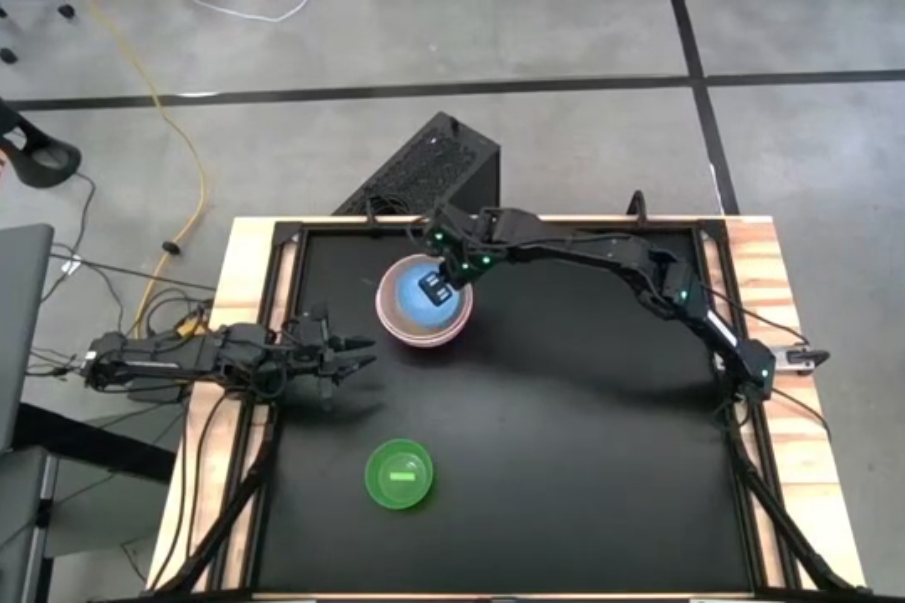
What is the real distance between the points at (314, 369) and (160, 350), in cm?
24.7
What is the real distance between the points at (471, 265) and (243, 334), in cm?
36.8
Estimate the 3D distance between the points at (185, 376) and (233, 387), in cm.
9.2
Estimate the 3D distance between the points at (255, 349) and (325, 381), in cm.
11.9
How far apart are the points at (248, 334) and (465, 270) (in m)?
0.355
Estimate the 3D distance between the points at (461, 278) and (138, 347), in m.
0.542
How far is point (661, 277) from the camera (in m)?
0.792
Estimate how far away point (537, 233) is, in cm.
78.9
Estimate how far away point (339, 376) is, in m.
0.908
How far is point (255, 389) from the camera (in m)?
0.926
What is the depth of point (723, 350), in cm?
88.3
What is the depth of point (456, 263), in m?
0.932
